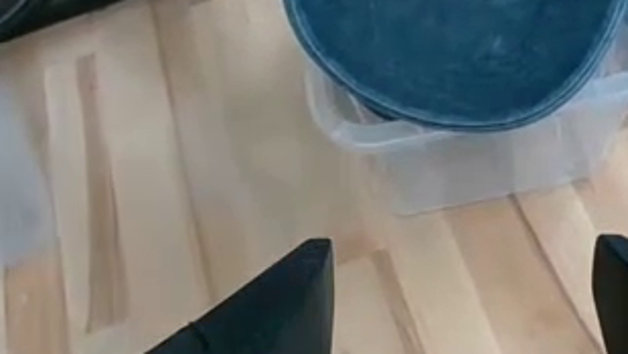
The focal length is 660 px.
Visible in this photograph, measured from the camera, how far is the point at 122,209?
50.9 cm

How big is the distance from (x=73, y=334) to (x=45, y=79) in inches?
8.83

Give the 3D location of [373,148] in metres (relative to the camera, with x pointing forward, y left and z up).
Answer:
(0.316, -0.030, 0.014)

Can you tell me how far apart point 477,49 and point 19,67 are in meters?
0.431

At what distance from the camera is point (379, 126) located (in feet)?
1.038

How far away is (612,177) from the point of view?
0.424m

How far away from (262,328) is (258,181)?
0.418 meters

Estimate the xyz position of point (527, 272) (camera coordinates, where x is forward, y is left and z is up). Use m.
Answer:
(0.413, -0.139, -0.062)

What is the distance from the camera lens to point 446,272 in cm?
42.7

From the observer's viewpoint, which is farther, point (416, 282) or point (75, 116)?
point (75, 116)

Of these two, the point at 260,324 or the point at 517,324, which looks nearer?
the point at 260,324

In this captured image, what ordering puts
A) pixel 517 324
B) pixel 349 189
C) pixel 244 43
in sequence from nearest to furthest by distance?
pixel 517 324 → pixel 349 189 → pixel 244 43

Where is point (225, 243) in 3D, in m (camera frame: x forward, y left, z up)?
(0.476, 0.059, -0.046)

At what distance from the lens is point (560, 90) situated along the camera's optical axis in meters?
0.284

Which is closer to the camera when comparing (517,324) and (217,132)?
(517,324)

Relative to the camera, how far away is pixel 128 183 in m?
0.517

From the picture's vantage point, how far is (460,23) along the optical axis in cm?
31.7

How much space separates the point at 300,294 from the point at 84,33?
56.3cm

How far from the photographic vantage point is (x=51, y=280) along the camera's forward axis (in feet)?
1.630

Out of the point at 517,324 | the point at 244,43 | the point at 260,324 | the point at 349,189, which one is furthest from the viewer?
the point at 244,43

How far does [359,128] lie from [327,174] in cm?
16.3

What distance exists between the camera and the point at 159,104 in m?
0.543

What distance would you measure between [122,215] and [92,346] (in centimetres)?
9.5
